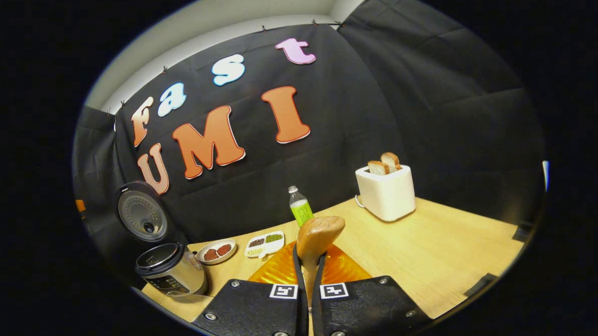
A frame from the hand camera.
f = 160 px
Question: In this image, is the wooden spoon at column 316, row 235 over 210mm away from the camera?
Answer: no

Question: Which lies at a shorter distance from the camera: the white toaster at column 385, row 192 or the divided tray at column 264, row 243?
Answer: the white toaster

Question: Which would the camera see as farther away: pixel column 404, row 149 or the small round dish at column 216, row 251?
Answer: pixel column 404, row 149

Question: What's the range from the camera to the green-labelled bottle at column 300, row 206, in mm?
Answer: 475mm

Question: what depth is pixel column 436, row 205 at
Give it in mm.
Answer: 347mm

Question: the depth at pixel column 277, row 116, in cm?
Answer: 69.5cm

